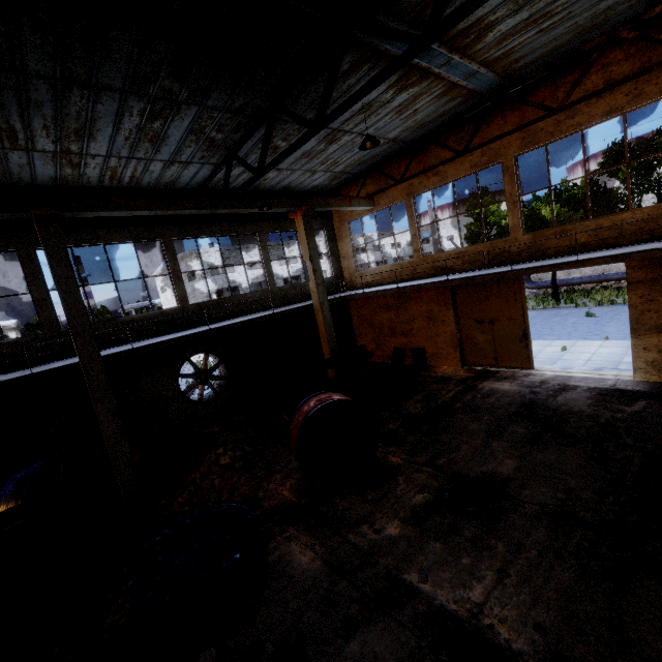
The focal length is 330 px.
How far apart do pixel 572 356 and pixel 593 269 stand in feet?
64.6

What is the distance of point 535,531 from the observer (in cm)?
559

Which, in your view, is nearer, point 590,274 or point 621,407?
point 621,407

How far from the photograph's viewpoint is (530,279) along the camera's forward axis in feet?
102

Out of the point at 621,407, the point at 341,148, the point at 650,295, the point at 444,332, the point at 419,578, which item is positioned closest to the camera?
the point at 419,578

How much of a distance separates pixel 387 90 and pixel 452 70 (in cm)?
180

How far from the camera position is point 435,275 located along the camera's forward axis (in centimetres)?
1423

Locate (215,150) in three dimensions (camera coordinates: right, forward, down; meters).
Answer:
(-3.69, 10.60, -5.78)

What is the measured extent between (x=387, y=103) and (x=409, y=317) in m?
8.72

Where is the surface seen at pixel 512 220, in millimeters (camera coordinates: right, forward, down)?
(6311, 11508, -3830)

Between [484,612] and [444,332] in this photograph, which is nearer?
[484,612]

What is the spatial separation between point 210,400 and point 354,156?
38.3 ft

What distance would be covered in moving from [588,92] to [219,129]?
10440 millimetres

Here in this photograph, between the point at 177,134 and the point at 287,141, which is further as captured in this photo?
the point at 287,141

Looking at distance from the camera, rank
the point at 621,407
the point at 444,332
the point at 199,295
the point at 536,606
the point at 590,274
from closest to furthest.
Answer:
1. the point at 536,606
2. the point at 621,407
3. the point at 444,332
4. the point at 590,274
5. the point at 199,295

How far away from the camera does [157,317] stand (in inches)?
488

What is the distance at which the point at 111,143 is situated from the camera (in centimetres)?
893

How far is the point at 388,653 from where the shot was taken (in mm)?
4254

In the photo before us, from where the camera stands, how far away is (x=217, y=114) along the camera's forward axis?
28.5ft

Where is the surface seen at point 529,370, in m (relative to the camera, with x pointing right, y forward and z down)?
(7.49, 12.52, 1.51)

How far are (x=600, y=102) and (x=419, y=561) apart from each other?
1233 cm

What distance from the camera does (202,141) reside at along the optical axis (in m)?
9.85

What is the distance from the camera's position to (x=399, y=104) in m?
10.3
